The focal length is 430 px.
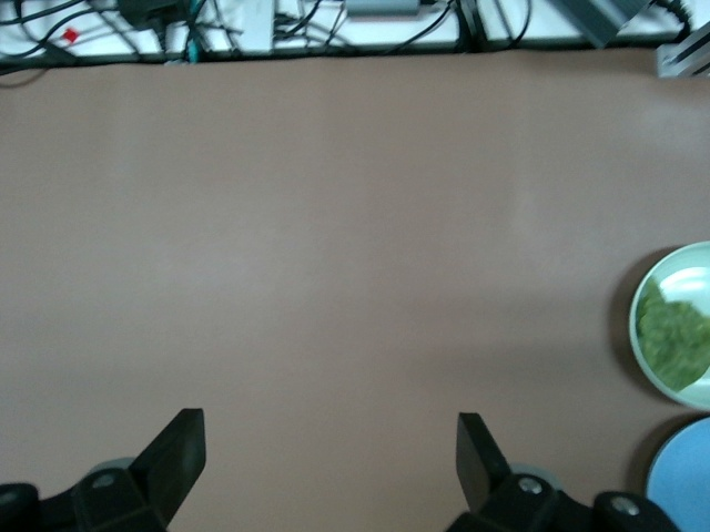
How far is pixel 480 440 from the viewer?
0.13 m

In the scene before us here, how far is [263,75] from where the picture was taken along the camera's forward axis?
1.816 feet

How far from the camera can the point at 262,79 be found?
0.55m

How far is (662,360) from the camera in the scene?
0.51m

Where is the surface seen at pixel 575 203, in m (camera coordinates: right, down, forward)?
(0.272, -0.085, 0.536)

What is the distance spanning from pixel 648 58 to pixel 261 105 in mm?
498

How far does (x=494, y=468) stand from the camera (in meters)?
0.12

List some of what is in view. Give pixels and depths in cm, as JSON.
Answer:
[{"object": "lettuce", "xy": [672, 337], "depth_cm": 50.9}, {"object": "plate", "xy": [655, 294], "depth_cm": 51.3}]

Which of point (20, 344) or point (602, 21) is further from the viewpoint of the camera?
point (20, 344)

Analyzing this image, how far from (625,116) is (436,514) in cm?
54.8

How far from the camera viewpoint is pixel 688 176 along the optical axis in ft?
1.75

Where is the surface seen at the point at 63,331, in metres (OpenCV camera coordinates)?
(-0.375, 0.078, 0.543)

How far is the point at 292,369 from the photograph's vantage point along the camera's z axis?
53.4 centimetres

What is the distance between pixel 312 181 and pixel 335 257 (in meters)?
0.10

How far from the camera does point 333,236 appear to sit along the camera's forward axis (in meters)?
0.54

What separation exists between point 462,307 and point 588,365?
17.0 cm
